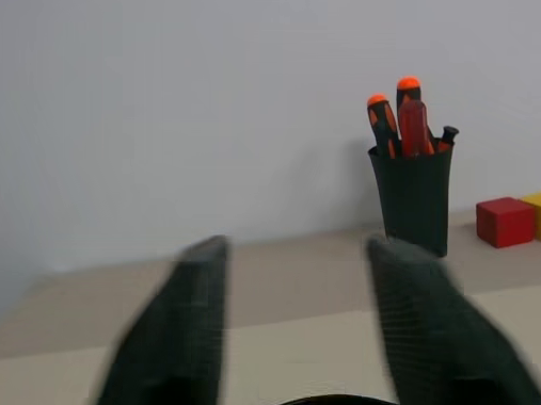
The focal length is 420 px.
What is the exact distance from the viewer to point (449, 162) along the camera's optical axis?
431mm

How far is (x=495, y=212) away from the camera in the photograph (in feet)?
1.483

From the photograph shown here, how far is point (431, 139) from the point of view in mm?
424

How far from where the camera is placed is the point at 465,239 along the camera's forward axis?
0.483 m

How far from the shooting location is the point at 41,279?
574 millimetres

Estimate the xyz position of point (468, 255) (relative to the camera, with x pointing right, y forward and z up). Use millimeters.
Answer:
(208, 447, -56)

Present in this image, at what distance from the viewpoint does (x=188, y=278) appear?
75mm

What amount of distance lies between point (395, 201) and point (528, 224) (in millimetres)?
144

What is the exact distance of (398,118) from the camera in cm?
41.4

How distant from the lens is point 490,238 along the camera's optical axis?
0.464m

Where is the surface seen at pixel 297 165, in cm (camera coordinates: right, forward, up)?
(3.3, 53.8, 4.6)

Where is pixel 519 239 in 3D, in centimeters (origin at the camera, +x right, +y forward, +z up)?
(26.3, 45.2, -3.9)

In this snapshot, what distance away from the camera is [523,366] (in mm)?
66
